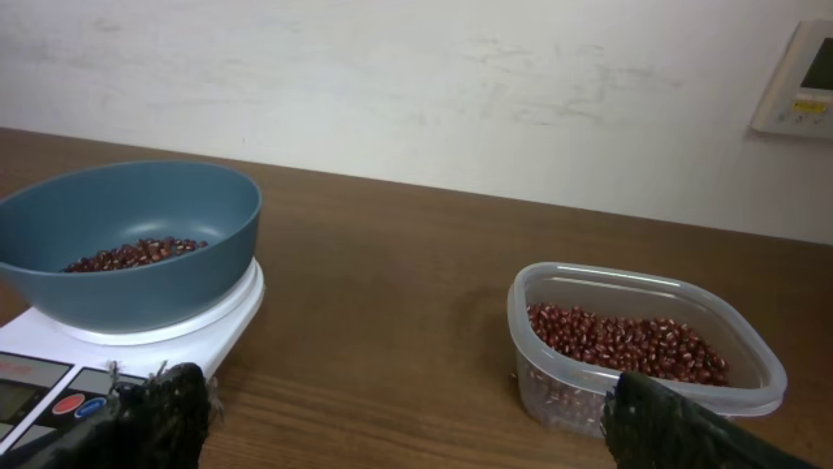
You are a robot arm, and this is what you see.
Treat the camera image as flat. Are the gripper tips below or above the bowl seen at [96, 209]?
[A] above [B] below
B
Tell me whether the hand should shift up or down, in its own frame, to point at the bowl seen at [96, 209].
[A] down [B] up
A
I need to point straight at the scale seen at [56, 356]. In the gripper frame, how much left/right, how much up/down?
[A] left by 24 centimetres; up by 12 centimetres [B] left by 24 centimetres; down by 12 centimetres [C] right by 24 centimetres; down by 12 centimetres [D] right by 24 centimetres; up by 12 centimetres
B
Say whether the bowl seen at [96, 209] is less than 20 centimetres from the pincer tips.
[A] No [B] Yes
A
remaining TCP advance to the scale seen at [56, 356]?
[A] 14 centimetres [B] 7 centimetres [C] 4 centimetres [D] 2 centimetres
A
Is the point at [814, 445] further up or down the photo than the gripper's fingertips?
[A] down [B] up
A
